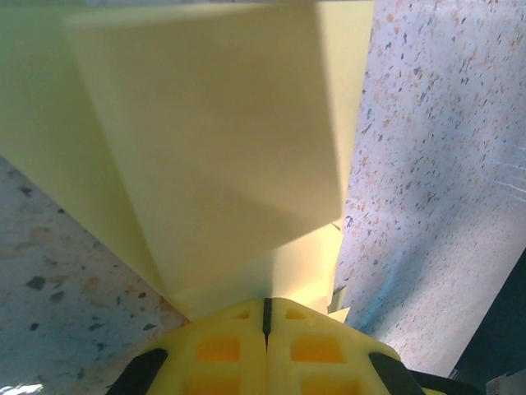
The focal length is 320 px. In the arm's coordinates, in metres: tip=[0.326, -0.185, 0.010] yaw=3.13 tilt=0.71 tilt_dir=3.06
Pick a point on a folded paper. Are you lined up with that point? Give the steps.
Folded paper: at (214, 148)
Spot straight below the gripper: (261, 309)
Offset right in the image ~ -0.013 m
Offset up in the image ~ 0.054 m
Image right, in the arm's axes = (cos(yaw), sin(yaw)) = (cos(3.13), sin(3.13)) = (-1.000, 0.012)
Image up, in the arm's axes = (-sin(yaw), cos(yaw)) = (-0.012, -1.000)
Move = offset right * image right + offset up * image up = -0.013 * (-1.000, 0.012) + 0.054 * (-0.012, -1.000) = (0.012, -0.054) m
New position = tip + move = (0.326, -0.185) + (0.012, -0.054) = (0.338, -0.239) m
Length of the move = sqrt(0.012**2 + (-0.054)**2) = 0.055 m
Lined up (within 0.02 m)? 0.055 >= 0.02, so no
